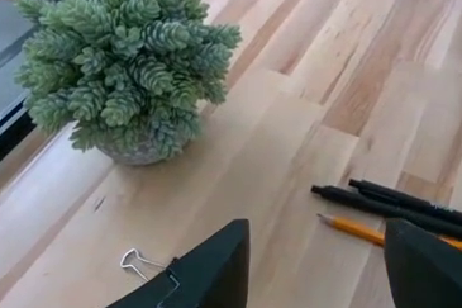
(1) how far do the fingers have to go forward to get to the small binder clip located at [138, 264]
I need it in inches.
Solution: 6.3
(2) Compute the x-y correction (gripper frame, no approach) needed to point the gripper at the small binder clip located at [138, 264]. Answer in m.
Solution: left by 0.120, down by 0.112
